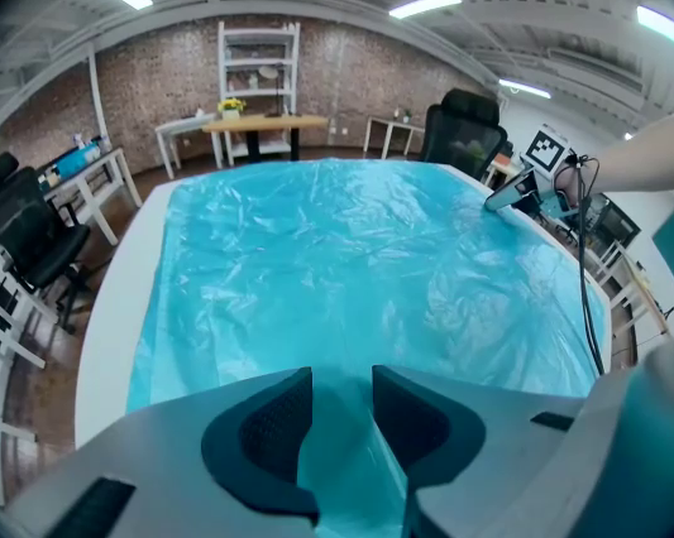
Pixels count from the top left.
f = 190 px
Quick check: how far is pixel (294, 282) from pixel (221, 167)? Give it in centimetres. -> Approx. 314.0 cm
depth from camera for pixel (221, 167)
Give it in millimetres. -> Approx. 2365 mm
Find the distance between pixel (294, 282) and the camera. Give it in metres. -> Approx. 0.161 m
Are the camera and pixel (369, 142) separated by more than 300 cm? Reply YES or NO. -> YES
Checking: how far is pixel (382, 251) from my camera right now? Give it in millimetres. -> Approx. 201 mm
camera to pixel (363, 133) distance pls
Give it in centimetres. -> Approx. 345.1 cm
